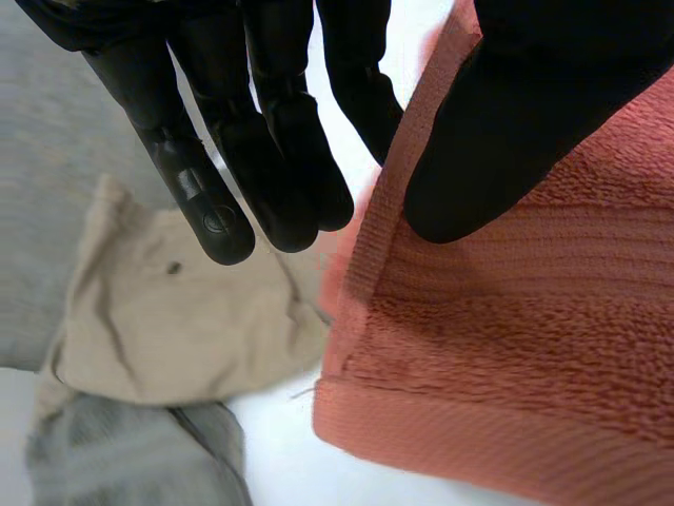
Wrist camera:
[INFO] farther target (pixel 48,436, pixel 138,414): pixel 48,436
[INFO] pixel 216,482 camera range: 27.4 cm
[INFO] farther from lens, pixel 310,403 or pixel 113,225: pixel 113,225
